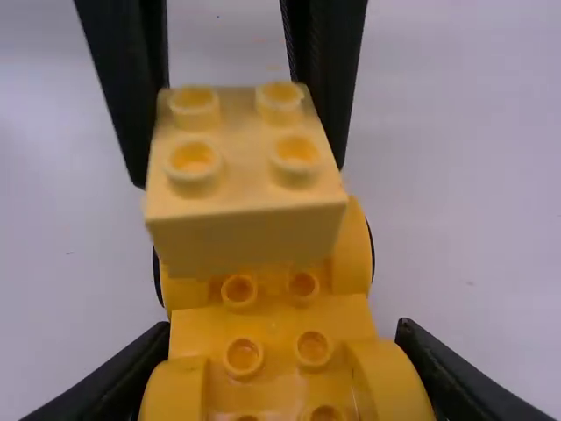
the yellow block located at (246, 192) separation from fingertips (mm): 55
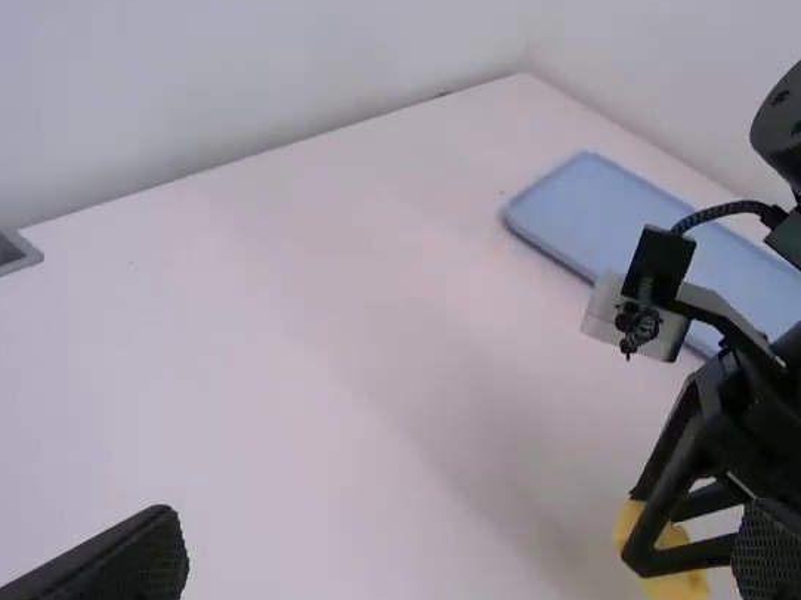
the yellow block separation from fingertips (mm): 207
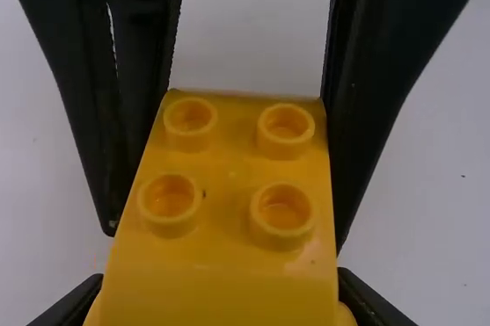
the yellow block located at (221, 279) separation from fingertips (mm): 49
